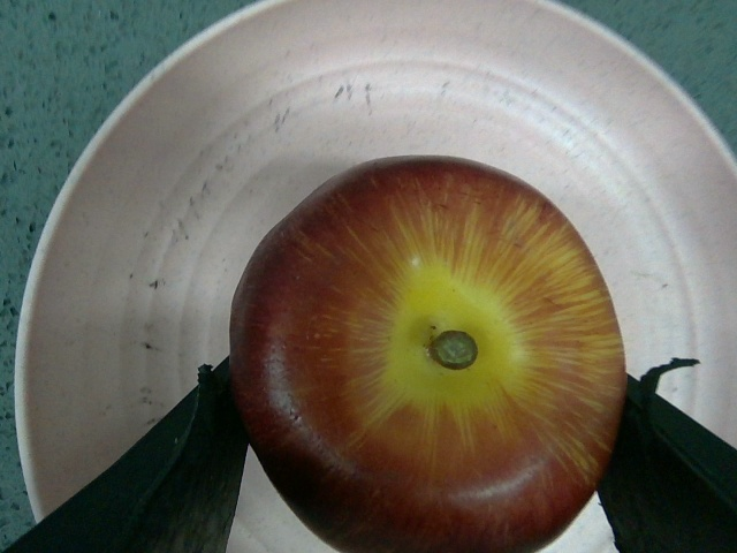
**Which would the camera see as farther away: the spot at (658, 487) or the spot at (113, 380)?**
spot at (113, 380)

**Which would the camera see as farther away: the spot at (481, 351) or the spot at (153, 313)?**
spot at (153, 313)

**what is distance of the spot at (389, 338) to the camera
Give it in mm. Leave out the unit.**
73

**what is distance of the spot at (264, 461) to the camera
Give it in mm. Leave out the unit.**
76

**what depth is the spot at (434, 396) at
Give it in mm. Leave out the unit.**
72

